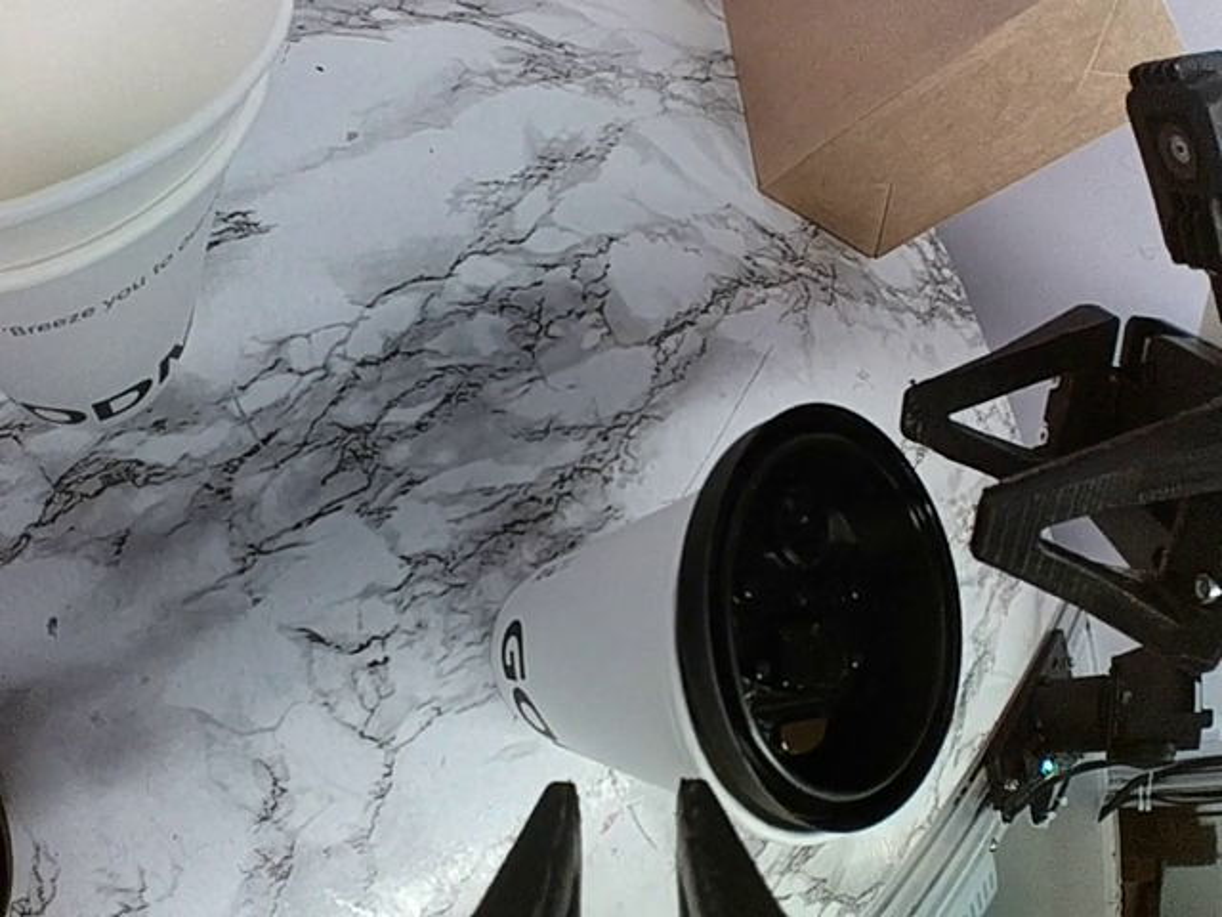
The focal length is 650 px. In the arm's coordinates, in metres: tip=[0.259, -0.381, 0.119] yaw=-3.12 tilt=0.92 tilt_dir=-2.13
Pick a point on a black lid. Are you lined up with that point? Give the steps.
Black lid: at (821, 631)
Spot straight below the gripper: (417, 735)
Error right in the picture ≈ 0.058 m
Error up in the picture ≈ 0.029 m
Picture right, in the arm's axes = (cos(yaw), sin(yaw)) = (cos(-3.12), sin(-3.12)) = (-1.000, -0.022)
Picture up, in the arm's axes = (-sin(yaw), cos(yaw)) = (0.022, -1.000)
Move = error right × picture right + error up × picture up = 0.058 × (-1.000, -0.022) + 0.029 × (0.022, -1.000) = (-0.057, -0.030) m
Goal = tip + move = (0.259, -0.381) + (-0.057, -0.030) = (0.202, -0.411) m
Length of the move = √((-0.057)² + (-0.030)²) = 0.064 m
Lined up (within 0.02 m)? 0.064 ≥ 0.02, so no
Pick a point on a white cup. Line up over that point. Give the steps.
White cup: at (96, 319)
Spot straight below the gripper: (417, 735)
Error right in the picture ≈ -0.093 m
Error up in the picture ≈ 0.076 m
Picture right, in the arm's axes = (cos(yaw), sin(yaw)) = (cos(-3.12), sin(-3.12)) = (-1.000, -0.022)
Picture up, in the arm's axes = (-sin(yaw), cos(yaw)) = (0.022, -1.000)
Move = error right × picture right + error up × picture up = -0.093 × (-1.000, -0.022) + 0.076 × (0.022, -1.000) = (0.095, -0.074) m
Goal = tip + move = (0.259, -0.381) + (0.095, -0.074) = (0.354, -0.455) m
Length of the move = √(0.095² + (-0.074)²) = 0.120 m
Lined up already (within 0.02 m)? 0.120 ≥ 0.02, so no
